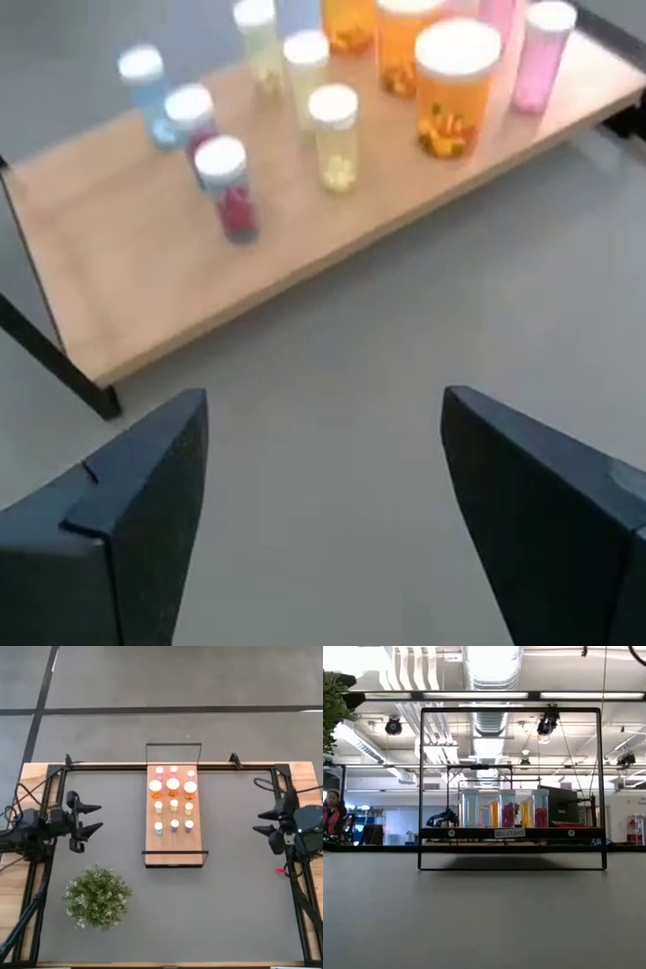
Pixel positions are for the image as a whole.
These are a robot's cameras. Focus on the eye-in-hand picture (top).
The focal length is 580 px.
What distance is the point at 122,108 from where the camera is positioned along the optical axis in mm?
553

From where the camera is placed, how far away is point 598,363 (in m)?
0.353

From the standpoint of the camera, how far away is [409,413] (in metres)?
0.348

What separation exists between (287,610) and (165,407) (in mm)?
240

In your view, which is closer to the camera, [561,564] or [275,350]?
[561,564]

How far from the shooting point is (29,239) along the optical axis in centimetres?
40.0

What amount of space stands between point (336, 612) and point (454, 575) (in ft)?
0.204

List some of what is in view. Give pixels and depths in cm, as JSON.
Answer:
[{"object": "shelf", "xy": [234, 269], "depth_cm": 36.3}]

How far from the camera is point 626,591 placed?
6.4 cm

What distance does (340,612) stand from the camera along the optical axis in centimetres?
29.3

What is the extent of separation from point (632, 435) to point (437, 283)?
145 mm

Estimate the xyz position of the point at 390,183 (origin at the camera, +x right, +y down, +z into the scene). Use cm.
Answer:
(4.3, -9.1, 38.8)

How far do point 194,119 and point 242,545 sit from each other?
0.248 m

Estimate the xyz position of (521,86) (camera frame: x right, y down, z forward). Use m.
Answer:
(0.128, -0.153, 0.389)

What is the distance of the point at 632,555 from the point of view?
0.208 feet

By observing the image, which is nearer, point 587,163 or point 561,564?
point 561,564

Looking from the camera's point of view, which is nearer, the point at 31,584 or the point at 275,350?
the point at 31,584

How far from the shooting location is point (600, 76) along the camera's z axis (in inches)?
16.62
